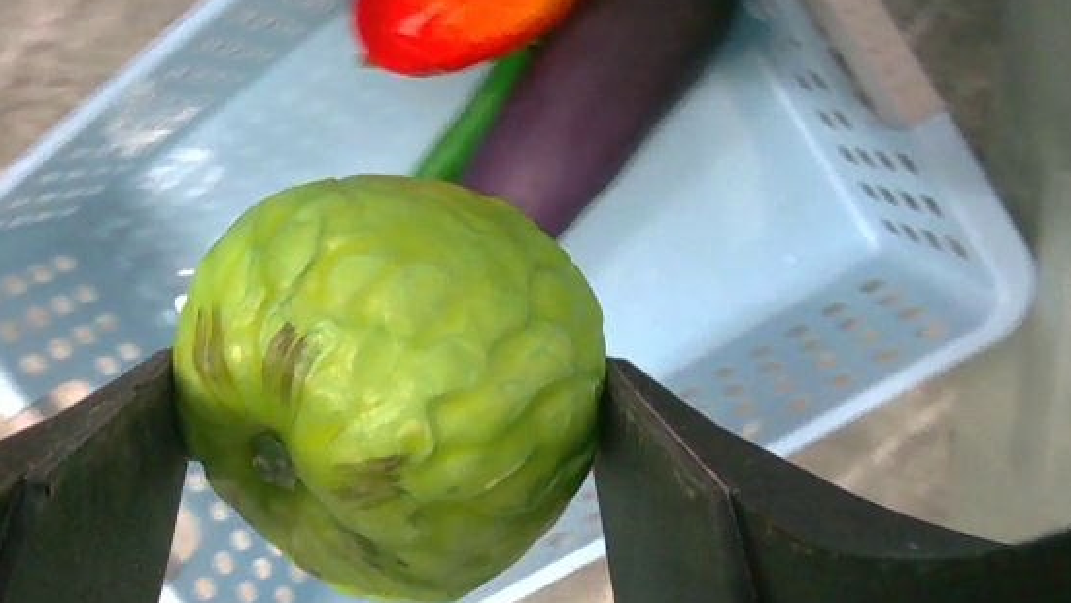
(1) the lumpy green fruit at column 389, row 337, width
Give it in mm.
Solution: roughly 67 millimetres
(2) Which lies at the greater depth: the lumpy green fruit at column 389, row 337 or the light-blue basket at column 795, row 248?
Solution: the light-blue basket
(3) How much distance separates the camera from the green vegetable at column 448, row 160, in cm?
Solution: roughly 31.8 centimetres
